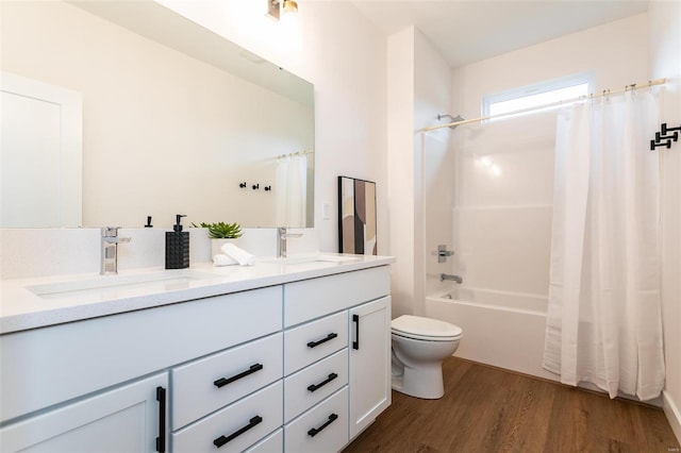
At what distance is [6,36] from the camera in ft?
3.10

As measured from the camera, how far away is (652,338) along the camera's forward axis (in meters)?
1.88

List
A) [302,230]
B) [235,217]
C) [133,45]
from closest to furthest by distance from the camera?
[133,45] < [235,217] < [302,230]

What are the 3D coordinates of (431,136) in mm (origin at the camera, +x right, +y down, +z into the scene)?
(784, -775, 2814)

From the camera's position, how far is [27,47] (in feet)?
3.21

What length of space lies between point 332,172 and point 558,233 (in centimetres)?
160

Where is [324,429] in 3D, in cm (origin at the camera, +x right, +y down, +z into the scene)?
(-6, 79, 128)

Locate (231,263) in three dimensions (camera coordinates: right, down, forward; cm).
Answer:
(-44, 15, 133)

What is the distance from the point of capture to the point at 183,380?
818 mm

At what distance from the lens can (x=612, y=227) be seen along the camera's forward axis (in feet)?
6.67

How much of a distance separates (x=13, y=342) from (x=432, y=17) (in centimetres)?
290

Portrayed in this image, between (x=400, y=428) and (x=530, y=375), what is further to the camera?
(x=530, y=375)

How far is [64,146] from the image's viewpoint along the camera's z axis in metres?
1.04

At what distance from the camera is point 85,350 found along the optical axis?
658mm

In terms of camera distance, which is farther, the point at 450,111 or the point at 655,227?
the point at 450,111

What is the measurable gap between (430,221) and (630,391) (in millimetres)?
1649

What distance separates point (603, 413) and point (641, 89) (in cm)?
195

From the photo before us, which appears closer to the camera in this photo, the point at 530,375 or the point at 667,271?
the point at 667,271

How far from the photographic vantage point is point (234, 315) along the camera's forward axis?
3.09ft

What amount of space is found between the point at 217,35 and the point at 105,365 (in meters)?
1.39

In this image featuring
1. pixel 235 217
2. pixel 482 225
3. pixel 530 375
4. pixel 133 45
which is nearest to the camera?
pixel 133 45

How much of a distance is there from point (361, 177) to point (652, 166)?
5.74ft

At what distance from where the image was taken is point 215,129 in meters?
1.48
